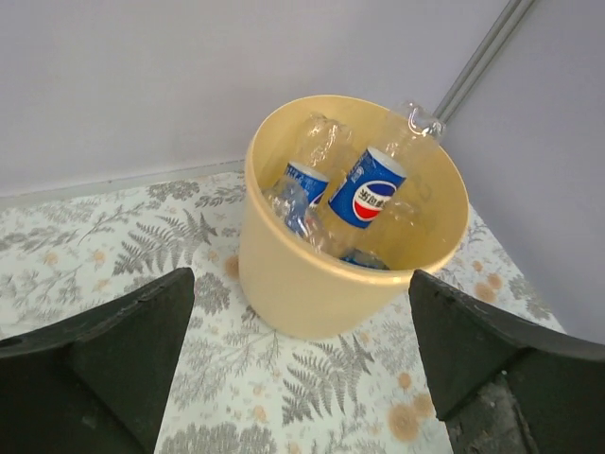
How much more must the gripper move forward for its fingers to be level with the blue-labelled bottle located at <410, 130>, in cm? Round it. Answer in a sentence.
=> Ignoring sideways offset, the blue-labelled bottle located at <410, 130> is ahead of the fingertips along the gripper's axis by 25 centimetres.
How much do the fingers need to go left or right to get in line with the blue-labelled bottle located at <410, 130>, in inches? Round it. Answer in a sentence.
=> The horizontal offset in the image from the tool tip to the blue-labelled bottle located at <410, 130> is 4 inches to the right.
